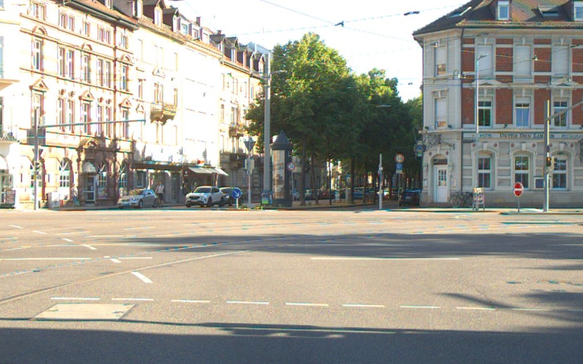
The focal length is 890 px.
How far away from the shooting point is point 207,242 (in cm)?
2030

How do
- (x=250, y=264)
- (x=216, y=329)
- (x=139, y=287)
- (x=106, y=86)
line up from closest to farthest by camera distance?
(x=216, y=329)
(x=139, y=287)
(x=250, y=264)
(x=106, y=86)

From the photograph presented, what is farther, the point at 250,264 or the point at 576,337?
the point at 250,264

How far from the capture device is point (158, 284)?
1225 cm

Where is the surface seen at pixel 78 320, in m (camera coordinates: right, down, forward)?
(-2.16, 1.34, 8.98)

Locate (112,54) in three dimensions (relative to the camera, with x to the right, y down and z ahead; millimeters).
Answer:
(-14730, -10012, 72619)

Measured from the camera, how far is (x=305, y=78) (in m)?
68.0

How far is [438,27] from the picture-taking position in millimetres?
58953

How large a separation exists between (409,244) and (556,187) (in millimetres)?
41334

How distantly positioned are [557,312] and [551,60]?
5046 cm

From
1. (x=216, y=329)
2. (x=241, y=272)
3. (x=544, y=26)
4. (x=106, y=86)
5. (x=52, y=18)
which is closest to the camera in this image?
(x=216, y=329)

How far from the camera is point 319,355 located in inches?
301

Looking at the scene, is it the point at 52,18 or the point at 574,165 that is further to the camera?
the point at 52,18

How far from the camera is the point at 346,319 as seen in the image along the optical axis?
31.8 feet

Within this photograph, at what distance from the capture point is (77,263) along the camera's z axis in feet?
50.0

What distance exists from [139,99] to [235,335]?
231 feet

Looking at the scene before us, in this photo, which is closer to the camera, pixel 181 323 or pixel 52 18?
pixel 181 323

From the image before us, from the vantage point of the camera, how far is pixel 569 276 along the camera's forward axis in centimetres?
1424

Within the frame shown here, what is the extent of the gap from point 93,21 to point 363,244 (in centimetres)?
5380

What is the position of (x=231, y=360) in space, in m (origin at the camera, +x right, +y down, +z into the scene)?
(-0.49, 1.39, 7.23)

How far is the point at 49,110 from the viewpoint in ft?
205

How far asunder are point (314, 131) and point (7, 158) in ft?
76.2

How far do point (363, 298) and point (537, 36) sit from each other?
50.5 metres
